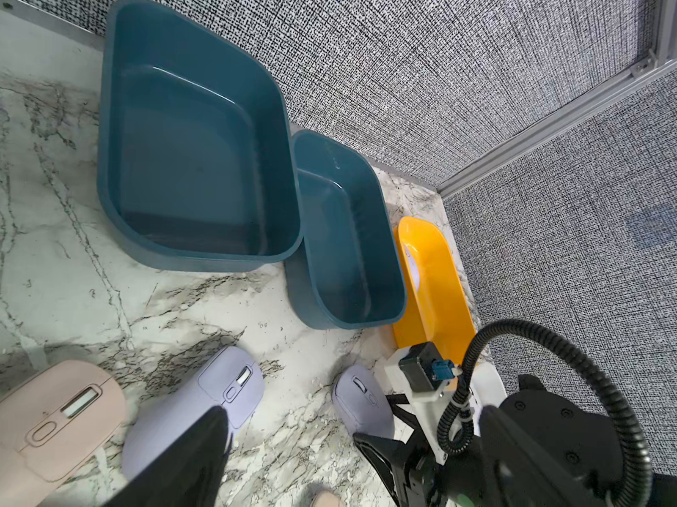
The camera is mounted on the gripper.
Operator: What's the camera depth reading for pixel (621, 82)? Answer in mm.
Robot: Roughly 549 millimeters
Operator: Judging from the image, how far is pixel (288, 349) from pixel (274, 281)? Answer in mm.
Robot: Roughly 73 millimeters
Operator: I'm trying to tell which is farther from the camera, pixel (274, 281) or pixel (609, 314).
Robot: Pixel (609, 314)
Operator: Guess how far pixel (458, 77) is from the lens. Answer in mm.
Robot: Roughly 483 millimeters
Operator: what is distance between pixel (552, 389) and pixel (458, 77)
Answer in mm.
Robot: Roughly 643 millimeters
